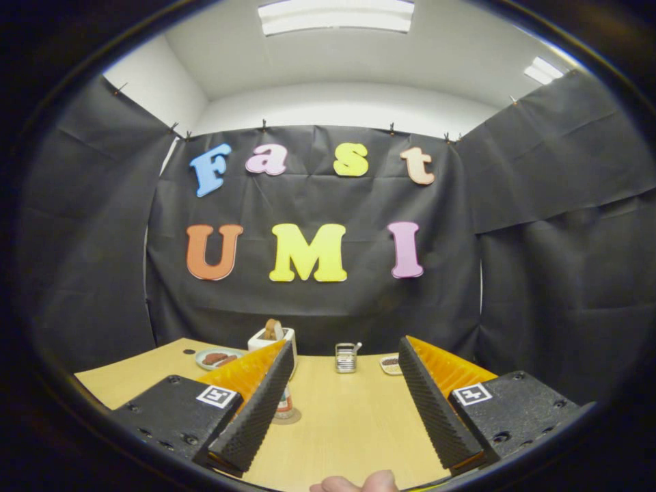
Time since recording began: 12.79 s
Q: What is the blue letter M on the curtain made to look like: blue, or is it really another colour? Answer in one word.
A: Yellow
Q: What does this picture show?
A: A two-jawed gripper reaches over a light wooden table with a few items on it, in front of black curtains decorated with colourful letters.
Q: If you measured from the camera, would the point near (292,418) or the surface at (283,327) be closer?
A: The point near (292,418) is nearer.
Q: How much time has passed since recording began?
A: 12.79 s
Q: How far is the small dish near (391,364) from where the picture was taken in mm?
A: That's 666 millimeters.
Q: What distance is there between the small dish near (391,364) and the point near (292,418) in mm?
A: approx 430 millimeters
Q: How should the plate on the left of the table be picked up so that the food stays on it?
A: Keep it level and lift gently.
